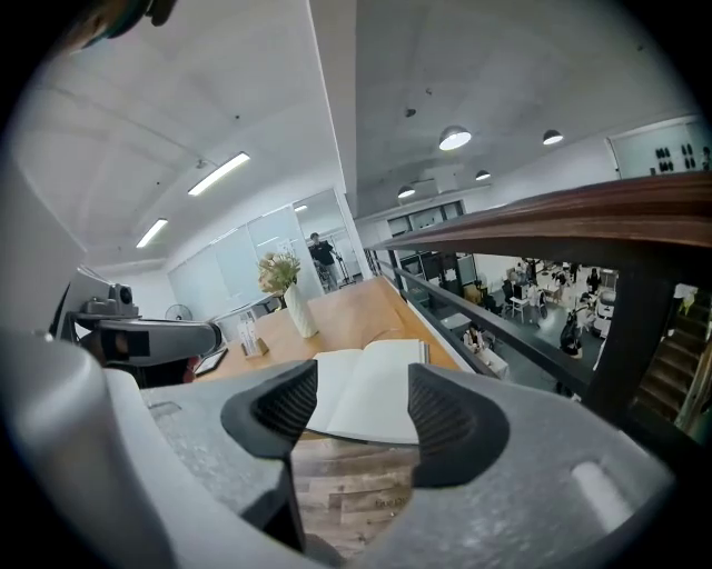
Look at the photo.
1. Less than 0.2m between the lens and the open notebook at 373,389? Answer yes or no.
No.
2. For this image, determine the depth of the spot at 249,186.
Approximately 2.85m.
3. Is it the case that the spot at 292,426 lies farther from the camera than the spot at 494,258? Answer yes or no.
No.
